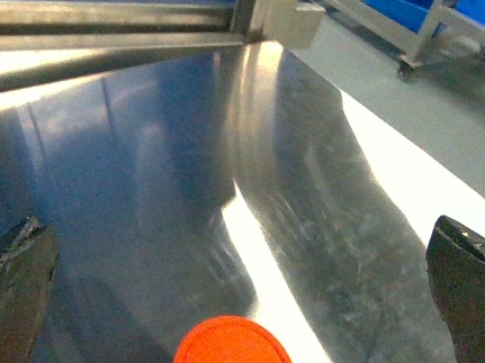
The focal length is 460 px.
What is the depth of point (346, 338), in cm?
28.3
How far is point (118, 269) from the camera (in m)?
0.299
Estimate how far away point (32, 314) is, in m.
0.090
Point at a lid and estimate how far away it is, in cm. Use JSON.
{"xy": [228, 354], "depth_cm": 16.1}
